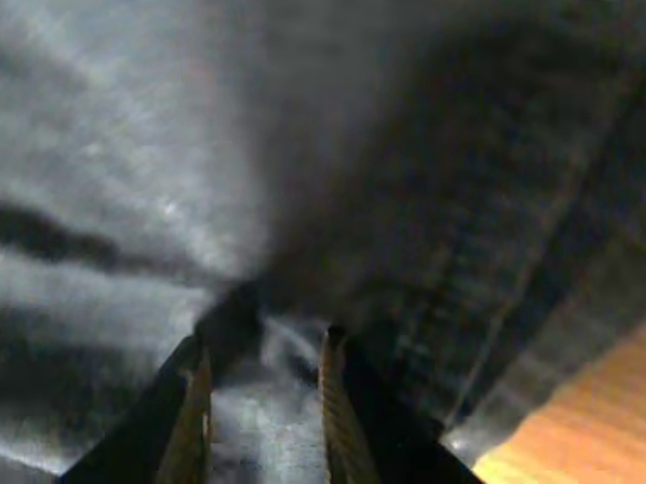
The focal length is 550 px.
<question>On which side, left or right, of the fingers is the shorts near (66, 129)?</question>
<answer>left</answer>
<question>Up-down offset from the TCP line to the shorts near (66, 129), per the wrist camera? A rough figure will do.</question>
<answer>4 centimeters up</answer>
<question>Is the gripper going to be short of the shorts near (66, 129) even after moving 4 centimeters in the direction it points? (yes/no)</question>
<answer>no</answer>
